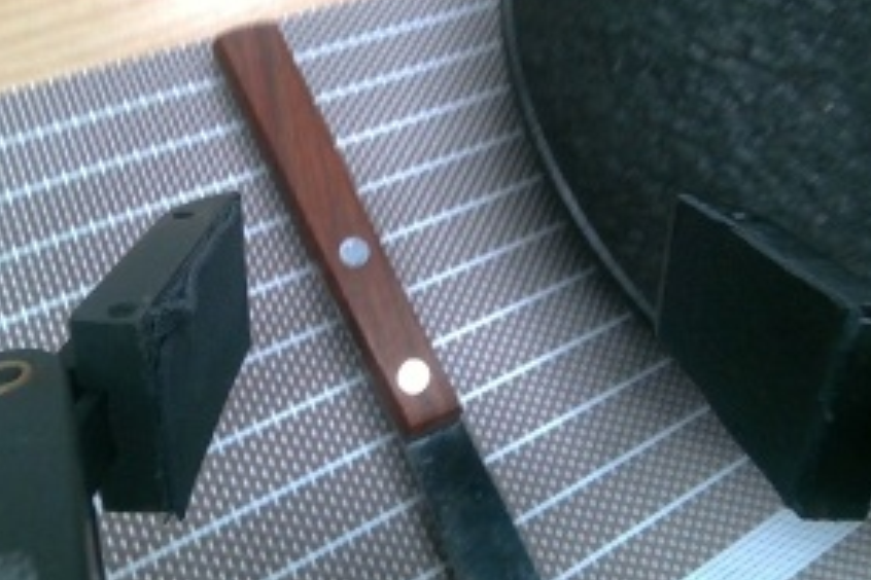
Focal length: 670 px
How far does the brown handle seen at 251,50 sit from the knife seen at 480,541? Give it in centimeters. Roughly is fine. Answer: 11 centimeters
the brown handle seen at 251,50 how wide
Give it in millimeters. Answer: 14 millimeters
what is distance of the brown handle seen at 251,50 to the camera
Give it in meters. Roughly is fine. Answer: 0.15 meters
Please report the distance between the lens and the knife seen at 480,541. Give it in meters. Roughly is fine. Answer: 0.12 meters
